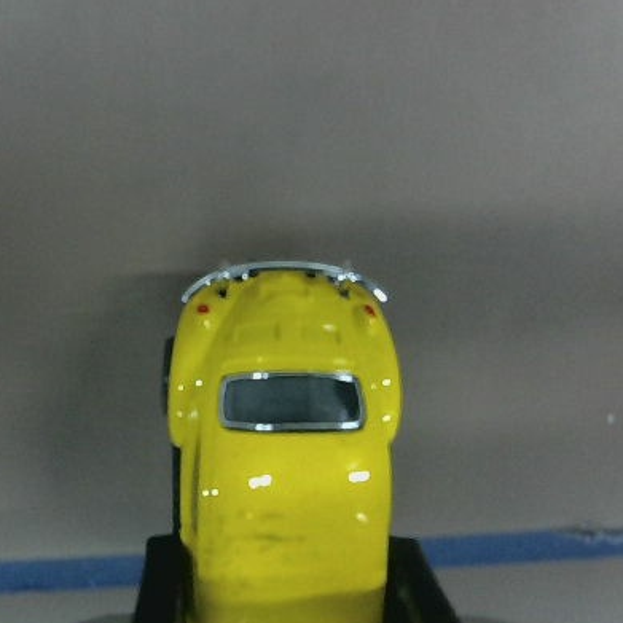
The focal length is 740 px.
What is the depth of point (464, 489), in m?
0.194
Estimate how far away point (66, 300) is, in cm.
17.4
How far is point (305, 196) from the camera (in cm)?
17.0
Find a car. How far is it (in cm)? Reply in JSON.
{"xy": [289, 443], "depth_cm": 13.1}
